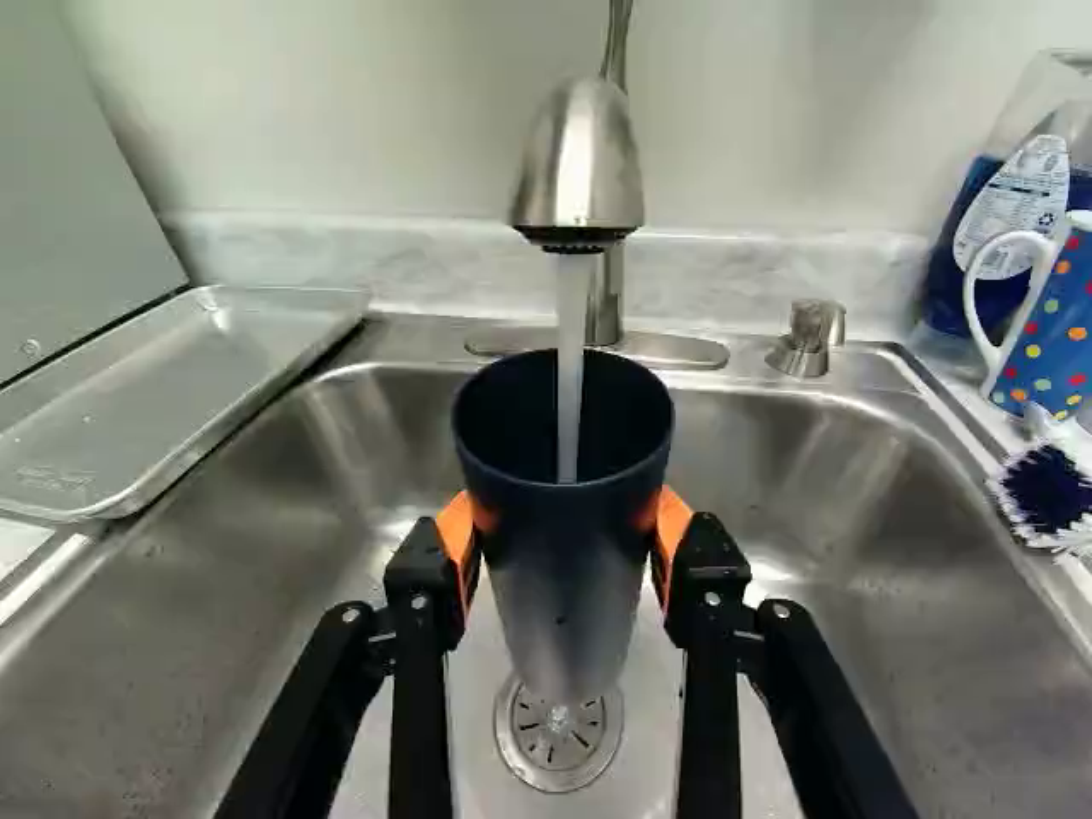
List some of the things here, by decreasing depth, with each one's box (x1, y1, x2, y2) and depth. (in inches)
metal sink strainer: [495, 674, 623, 793], 13.3 in
metal tray: [0, 287, 367, 524], 12.6 in
metal faucet: [466, 0, 729, 369], 5.2 in

